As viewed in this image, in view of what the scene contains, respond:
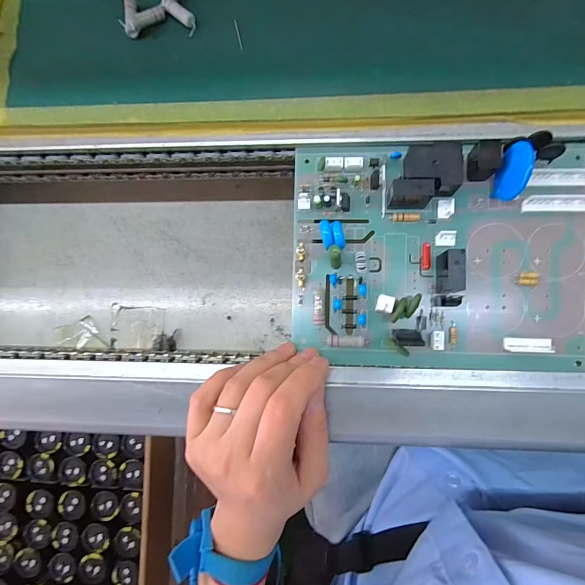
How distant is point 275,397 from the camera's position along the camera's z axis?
0.184 metres

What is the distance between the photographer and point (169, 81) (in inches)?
9.88

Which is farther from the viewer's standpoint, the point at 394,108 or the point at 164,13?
the point at 164,13

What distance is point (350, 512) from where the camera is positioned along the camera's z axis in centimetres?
34.6

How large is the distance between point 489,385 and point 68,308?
38.5cm

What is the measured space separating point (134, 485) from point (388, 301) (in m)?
0.399

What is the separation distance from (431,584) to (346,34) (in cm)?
34.5

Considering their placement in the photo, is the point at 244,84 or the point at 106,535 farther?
the point at 106,535

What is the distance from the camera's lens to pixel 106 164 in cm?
27.0

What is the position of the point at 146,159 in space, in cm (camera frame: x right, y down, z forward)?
(-10.3, -9.4, 26.5)

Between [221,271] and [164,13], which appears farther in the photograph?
[221,271]

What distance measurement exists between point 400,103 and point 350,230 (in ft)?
0.272

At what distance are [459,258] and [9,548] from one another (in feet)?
1.992

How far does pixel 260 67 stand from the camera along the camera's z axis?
0.808 ft

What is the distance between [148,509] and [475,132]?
1.583ft

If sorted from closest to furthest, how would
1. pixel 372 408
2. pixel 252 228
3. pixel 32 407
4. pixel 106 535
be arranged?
1. pixel 372 408
2. pixel 32 407
3. pixel 252 228
4. pixel 106 535

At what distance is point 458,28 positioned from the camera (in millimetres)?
233

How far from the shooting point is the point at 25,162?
0.277 meters

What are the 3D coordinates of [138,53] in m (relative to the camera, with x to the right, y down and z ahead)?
(-0.106, -0.164, 0.259)

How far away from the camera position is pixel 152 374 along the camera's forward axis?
24.0cm

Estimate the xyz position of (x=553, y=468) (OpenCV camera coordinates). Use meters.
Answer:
(0.224, 0.152, 0.287)

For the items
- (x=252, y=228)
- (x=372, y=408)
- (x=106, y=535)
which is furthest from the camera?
(x=106, y=535)

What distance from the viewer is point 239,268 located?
351mm
